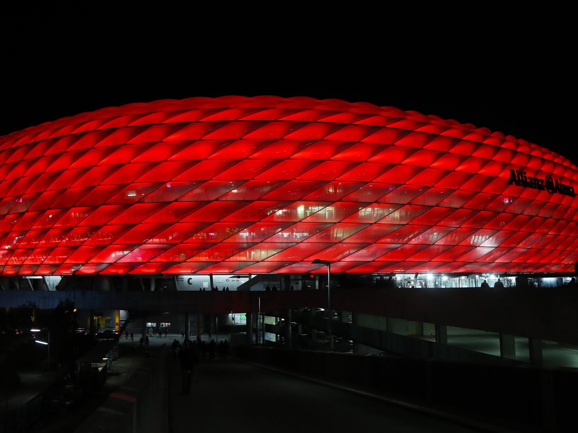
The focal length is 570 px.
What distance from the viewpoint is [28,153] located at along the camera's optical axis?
43221mm

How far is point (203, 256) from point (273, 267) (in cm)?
543

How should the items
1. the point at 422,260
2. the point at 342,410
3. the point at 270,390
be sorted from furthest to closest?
the point at 422,260 → the point at 270,390 → the point at 342,410

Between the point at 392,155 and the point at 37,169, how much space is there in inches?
1043

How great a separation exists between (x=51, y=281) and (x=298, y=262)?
72.8 ft

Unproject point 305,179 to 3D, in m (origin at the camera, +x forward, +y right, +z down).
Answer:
(40.56, 1.16, -2.62)

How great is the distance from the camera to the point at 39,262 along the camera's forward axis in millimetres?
44541

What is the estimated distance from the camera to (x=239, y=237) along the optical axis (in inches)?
1633

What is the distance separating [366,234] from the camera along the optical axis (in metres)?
43.0

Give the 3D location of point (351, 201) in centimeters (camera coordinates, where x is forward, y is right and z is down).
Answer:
(4156, 448, -108)

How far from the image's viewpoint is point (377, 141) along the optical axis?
136 feet

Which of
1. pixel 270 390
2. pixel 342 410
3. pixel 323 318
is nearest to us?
pixel 342 410

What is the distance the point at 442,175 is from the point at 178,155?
19.7 metres

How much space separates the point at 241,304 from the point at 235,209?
23.6 ft

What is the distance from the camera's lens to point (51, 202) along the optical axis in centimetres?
4193

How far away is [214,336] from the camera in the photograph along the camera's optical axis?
2158 inches

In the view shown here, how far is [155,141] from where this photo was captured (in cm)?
3987

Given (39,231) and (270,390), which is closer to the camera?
(270,390)

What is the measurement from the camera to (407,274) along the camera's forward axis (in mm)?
49225

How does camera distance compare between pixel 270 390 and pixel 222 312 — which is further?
pixel 222 312

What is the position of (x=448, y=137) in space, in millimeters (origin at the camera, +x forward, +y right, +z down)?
(44381, 12241, -6057)

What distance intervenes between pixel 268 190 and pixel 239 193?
2061 mm

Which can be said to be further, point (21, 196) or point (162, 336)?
point (162, 336)
